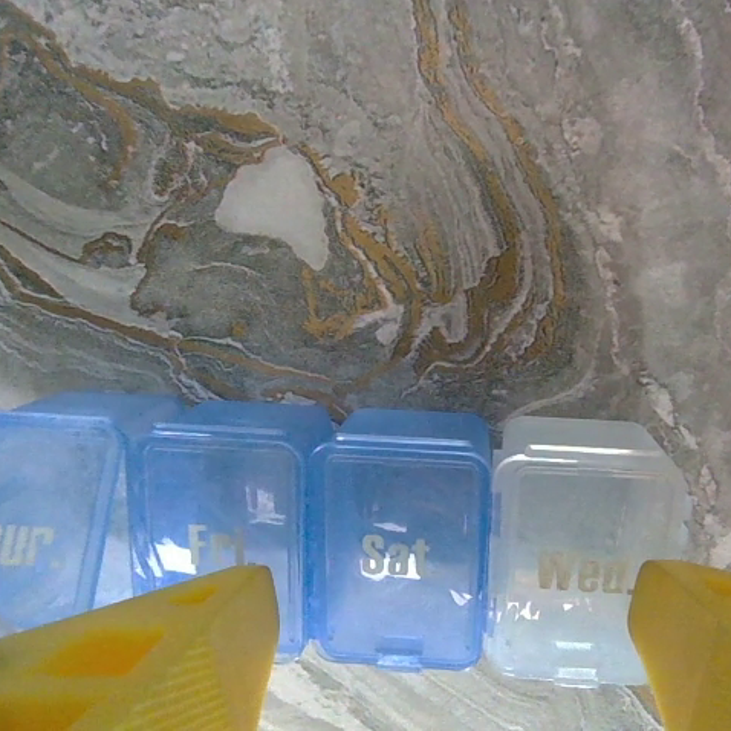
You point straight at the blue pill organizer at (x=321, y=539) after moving 2.2 centimetres to the left and 0.7 centimetres up.
